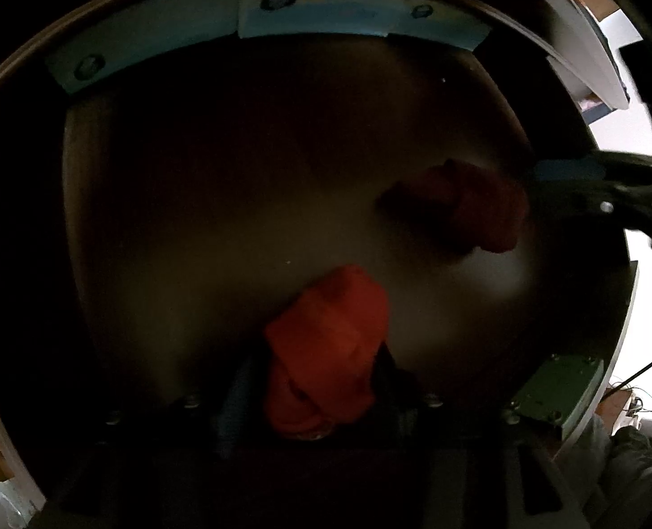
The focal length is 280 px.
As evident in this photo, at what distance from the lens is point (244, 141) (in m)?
0.12

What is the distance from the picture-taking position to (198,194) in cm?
11.3

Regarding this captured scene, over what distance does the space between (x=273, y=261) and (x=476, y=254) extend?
0.377 feet

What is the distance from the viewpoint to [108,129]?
4.12 inches

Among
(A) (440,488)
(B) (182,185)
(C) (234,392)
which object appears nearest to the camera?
(A) (440,488)

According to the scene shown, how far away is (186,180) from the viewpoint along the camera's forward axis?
0.11m

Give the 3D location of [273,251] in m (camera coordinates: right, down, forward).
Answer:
(-0.023, -0.006, 0.118)

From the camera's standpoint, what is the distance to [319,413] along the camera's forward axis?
0.09m

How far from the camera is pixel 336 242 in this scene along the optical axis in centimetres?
12.5

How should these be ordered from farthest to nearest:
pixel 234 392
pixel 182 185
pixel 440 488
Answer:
1. pixel 182 185
2. pixel 234 392
3. pixel 440 488

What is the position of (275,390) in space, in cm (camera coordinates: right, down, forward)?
(-1.8, 4.6, 9.1)

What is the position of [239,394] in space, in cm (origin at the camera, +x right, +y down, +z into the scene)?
(-3.1, 4.7, 8.7)

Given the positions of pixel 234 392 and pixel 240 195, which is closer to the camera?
pixel 234 392

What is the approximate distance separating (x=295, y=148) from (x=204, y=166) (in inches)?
1.77

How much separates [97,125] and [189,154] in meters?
0.07

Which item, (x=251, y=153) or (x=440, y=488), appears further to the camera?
(x=251, y=153)

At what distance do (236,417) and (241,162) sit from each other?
110mm

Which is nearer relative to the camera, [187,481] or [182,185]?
[187,481]

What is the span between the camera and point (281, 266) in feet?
0.39

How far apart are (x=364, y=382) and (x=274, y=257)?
0.06m

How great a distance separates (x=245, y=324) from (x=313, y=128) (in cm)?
10.2

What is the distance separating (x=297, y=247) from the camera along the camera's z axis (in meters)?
0.12

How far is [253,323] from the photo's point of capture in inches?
4.42
